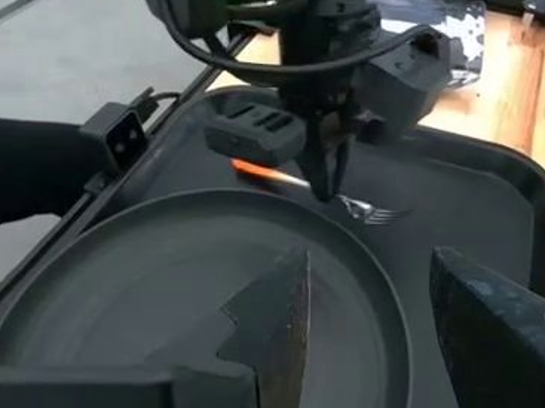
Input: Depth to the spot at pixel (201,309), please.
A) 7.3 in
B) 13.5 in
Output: B
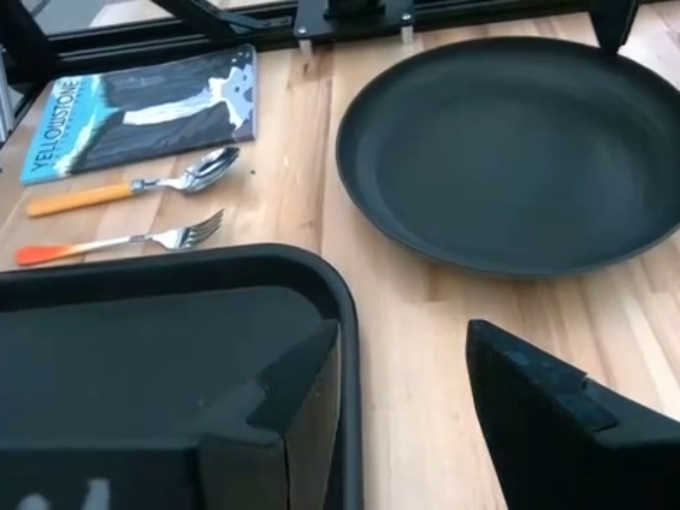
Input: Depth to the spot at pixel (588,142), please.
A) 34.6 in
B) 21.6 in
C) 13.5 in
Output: C
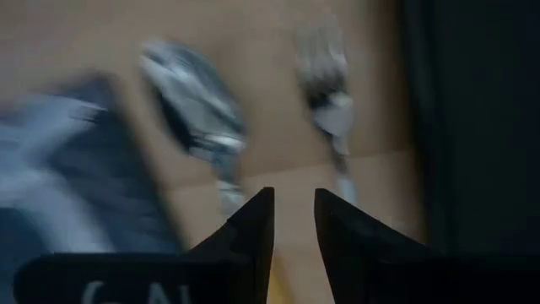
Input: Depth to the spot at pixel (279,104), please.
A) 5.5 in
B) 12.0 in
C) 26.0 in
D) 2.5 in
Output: A
